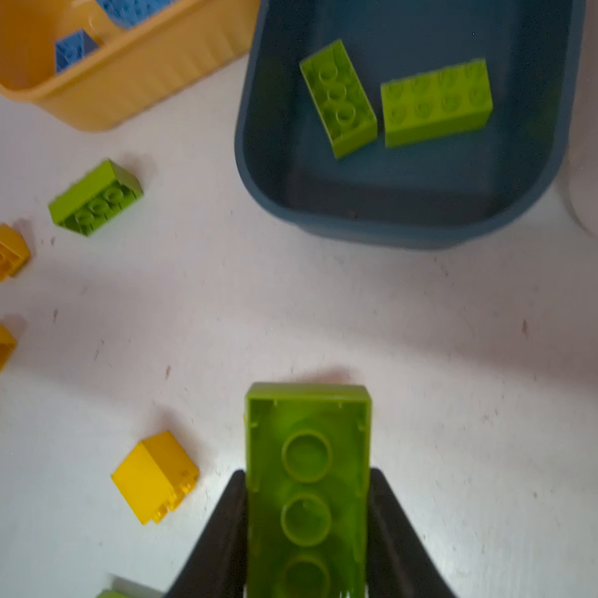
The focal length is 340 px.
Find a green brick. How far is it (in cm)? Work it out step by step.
Location: (306, 422)
Opposite edges: (247, 490), (368, 490)
Apparent span = 368 - 247 = 121 px
True span ≈ 3.0 cm
Distance = focal length * true span / apparent span = 340 * 3.0 / 121 = 8.4 cm
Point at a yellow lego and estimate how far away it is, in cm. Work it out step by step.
Location: (157, 474)
Opposite edges: (134, 448), (177, 506)
Apparent span = sqrt((177 - 134)^2 + (506 - 448)^2) = 72 px
True span ≈ 4.5 cm
Distance = focal length * true span / apparent span = 340 * 4.5 / 72 = 21.2 cm
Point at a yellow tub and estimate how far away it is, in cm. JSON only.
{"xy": [147, 61], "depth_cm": 24.4}
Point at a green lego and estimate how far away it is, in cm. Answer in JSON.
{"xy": [439, 102], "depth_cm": 20.8}
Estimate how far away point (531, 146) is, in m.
0.172
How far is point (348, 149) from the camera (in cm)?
23.0
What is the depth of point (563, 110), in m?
0.149
